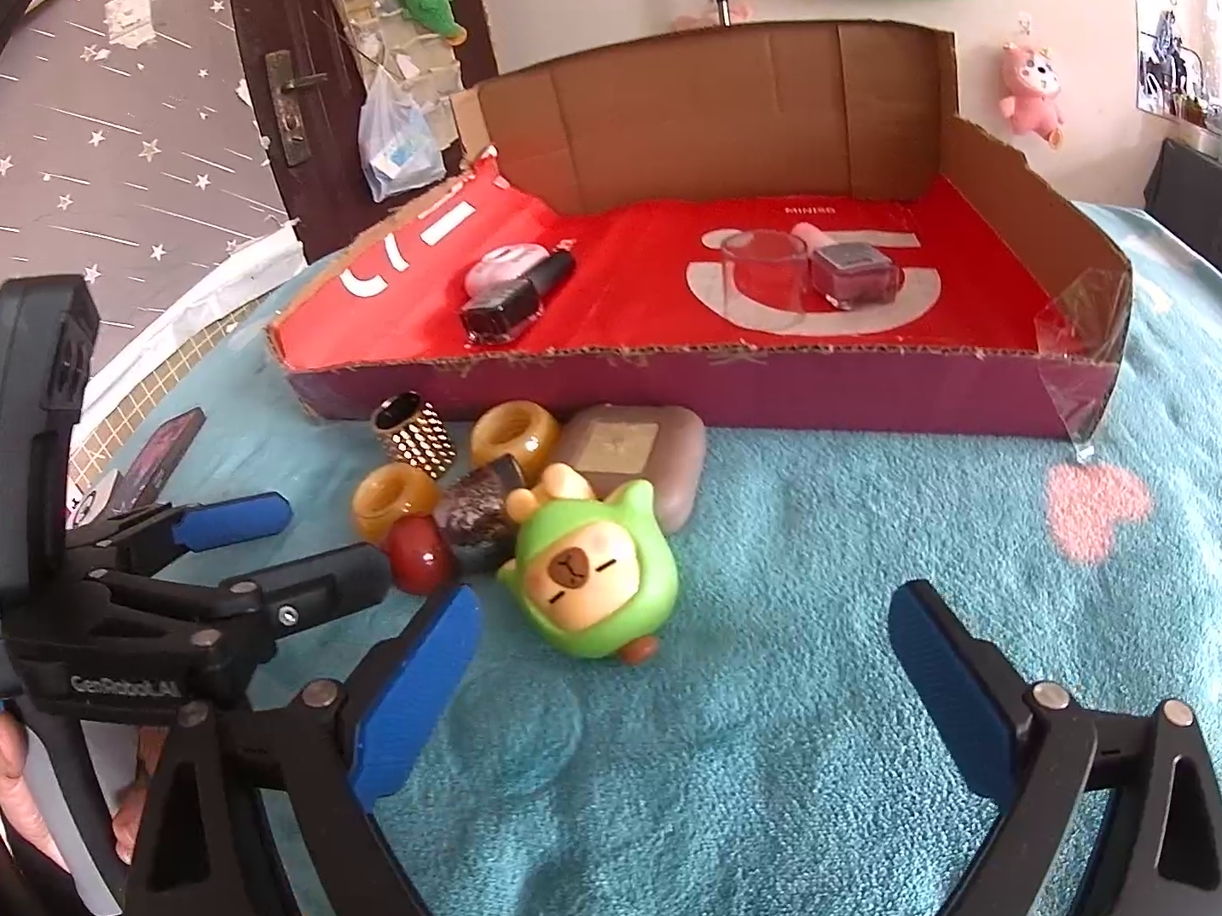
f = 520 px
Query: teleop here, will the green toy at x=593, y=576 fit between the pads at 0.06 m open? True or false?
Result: true
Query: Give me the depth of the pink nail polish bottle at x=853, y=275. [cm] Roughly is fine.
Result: 22 cm
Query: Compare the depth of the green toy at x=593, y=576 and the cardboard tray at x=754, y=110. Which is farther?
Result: the cardboard tray
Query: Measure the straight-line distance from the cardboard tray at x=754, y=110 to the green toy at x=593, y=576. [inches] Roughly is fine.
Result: 13 in
